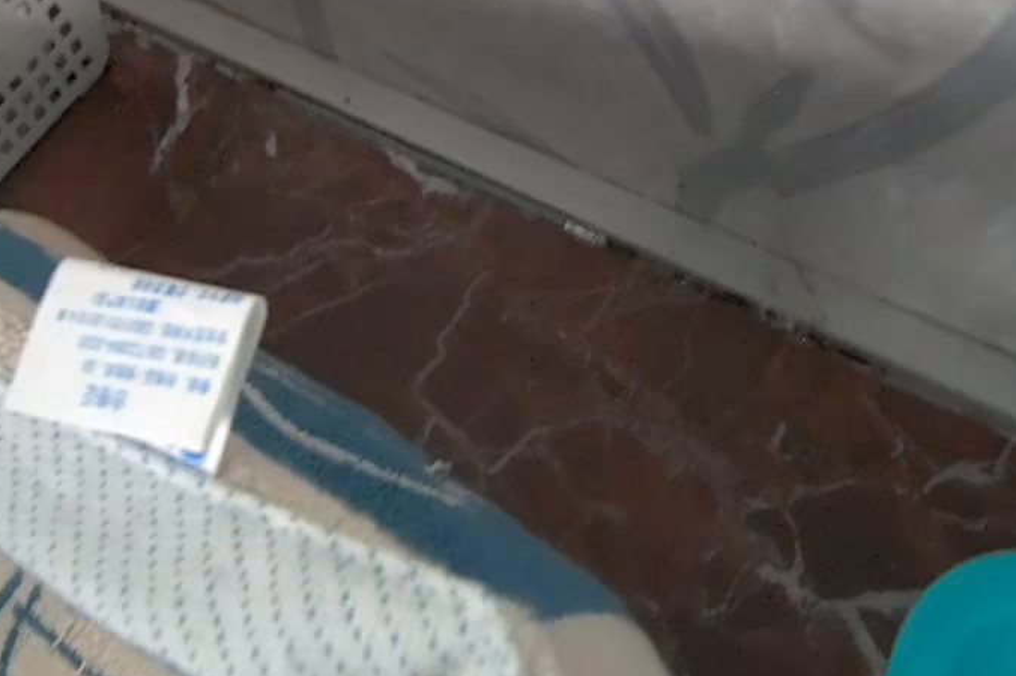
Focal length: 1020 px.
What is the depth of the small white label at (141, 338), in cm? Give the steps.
Actual span: about 2.2 cm
Edge pixels: (112, 434), (161, 276)
Span in pixels = sqrt((161 - 112)^2 + (434 - 276)^2) = 165 px
Depth = focal length * actual span / span in pixels = 1020 * 2.2 / 165 = 13.6 cm
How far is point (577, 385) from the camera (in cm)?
39.1
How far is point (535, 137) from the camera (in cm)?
46.1
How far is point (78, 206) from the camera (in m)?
0.472
